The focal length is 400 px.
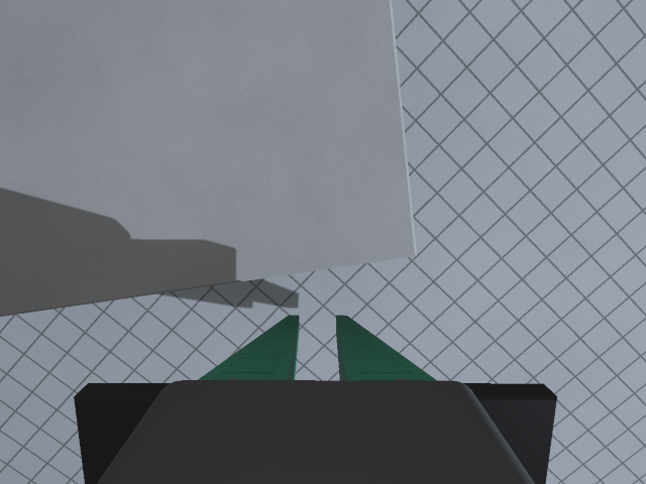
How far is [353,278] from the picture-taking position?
0.153 m

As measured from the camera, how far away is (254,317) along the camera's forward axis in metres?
0.156

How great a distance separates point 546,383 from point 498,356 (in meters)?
0.025

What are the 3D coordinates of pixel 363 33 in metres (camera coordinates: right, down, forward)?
(0.011, -0.057, 0.108)

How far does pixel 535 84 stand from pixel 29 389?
226 millimetres

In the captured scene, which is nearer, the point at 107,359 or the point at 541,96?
the point at 541,96

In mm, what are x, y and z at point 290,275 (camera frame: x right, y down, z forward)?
(-13, 13, 153)

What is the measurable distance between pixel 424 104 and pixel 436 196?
3.3 centimetres

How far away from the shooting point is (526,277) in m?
0.154

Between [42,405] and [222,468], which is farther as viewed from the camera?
[42,405]

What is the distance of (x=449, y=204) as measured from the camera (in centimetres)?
14.7

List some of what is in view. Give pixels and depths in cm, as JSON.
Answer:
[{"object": "box", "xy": [195, 145], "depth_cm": 11.5}]

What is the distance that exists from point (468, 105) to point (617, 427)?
15.0 cm

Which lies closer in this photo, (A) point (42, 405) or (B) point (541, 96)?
(B) point (541, 96)

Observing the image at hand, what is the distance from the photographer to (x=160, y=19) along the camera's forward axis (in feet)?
0.351

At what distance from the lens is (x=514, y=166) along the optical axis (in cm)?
14.4

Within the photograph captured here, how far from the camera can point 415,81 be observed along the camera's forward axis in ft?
0.451

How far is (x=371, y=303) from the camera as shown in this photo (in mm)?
156
